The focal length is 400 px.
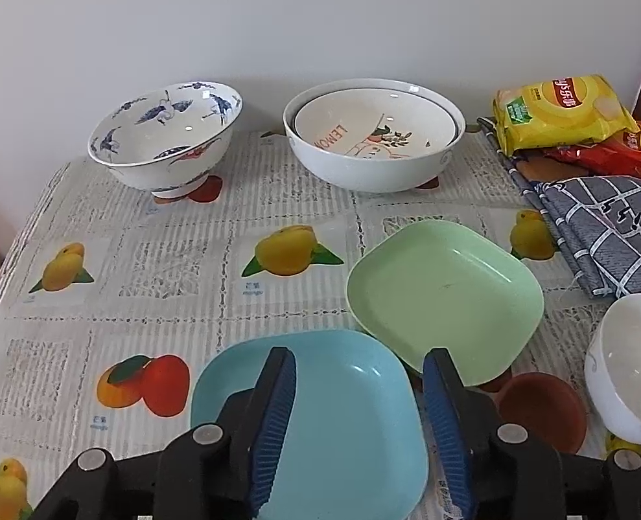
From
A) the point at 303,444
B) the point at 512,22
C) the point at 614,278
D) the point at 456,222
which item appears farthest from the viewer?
the point at 512,22

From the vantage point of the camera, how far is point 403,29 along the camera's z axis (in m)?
0.446

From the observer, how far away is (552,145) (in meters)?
0.418

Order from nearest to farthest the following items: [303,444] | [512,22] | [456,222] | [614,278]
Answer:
[303,444] < [614,278] < [456,222] < [512,22]

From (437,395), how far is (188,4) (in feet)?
1.646

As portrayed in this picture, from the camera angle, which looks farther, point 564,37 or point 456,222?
point 564,37

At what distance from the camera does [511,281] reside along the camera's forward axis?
1.044ft

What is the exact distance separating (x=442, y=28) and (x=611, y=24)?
296 millimetres

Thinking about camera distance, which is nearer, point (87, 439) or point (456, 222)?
point (87, 439)

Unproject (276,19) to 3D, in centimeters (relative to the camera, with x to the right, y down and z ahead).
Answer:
(-6.1, -29.6, 42.8)

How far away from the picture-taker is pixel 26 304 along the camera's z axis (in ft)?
1.096

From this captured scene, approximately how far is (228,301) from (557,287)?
11.72 inches

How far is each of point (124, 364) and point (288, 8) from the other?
42.8 centimetres

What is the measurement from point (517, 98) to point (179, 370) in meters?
0.482

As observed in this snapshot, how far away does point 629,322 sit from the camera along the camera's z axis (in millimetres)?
245

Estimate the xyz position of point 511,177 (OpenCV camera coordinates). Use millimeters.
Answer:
(230, -102, 438)

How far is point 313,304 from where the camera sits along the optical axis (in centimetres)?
32.8

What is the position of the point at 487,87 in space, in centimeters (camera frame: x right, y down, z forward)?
(23.9, -25.4, 50.6)

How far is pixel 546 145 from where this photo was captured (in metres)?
0.418

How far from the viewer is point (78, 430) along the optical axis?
0.252 meters

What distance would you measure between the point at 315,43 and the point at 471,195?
0.273 m

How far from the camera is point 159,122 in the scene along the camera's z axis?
46.6 centimetres
